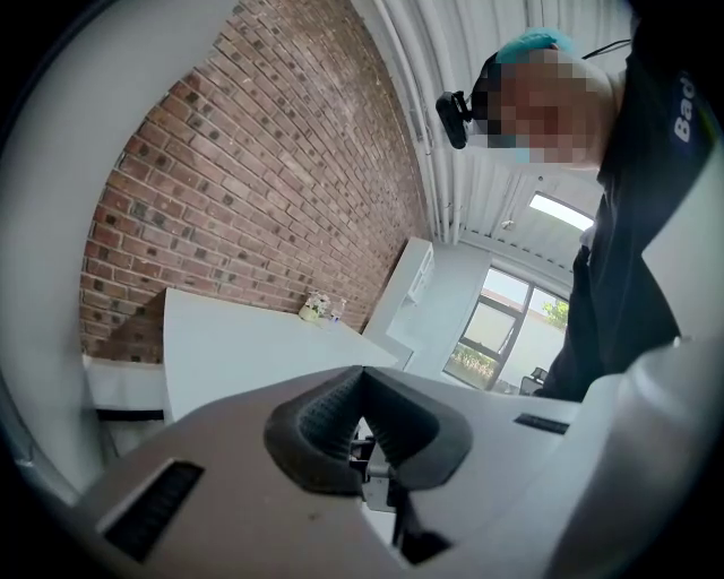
I'm checking: the spot at 423,366 further than 4.1 m from the camera?
(a) Yes (b) No
(b)
I'm checking: the brick wall located at 225,204 further than 1 m from the camera?
(a) No (b) Yes
(a)
I'm checking: the spot at 354,148 further than 2 m from the camera?
(a) Yes (b) No
(b)
I'm checking: the spot at 287,198 further than 0.9 m from the camera?
(a) No (b) Yes
(a)
I'm checking: the spot at 350,179 further than 0.6 m from the camera?
(a) No (b) Yes
(b)
I'm checking: the spot at 364,257 further than 0.6 m from the camera?
(a) No (b) Yes
(b)
